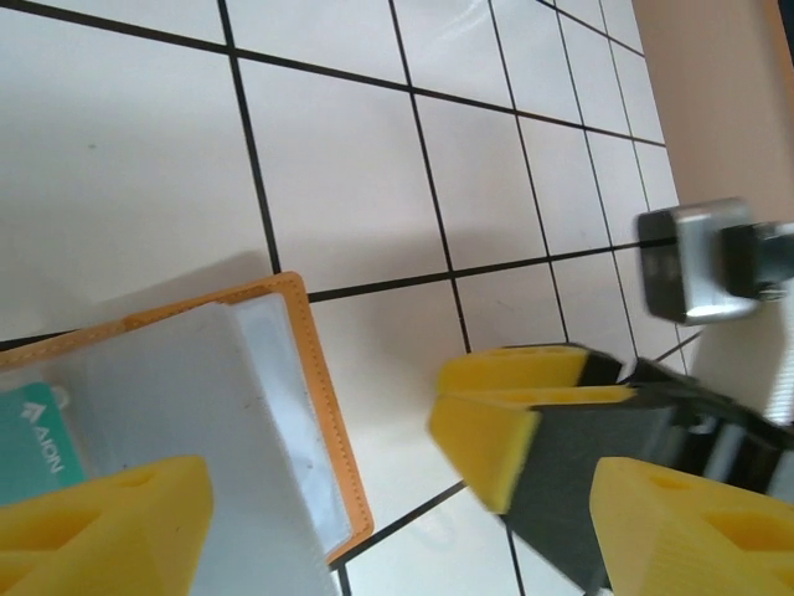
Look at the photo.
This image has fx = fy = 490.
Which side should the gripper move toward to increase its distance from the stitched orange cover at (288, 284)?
Right
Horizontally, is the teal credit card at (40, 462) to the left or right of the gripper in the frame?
Left
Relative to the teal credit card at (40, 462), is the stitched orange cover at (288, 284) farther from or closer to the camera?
Farther
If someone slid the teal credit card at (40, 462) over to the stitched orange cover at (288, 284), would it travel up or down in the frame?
Up
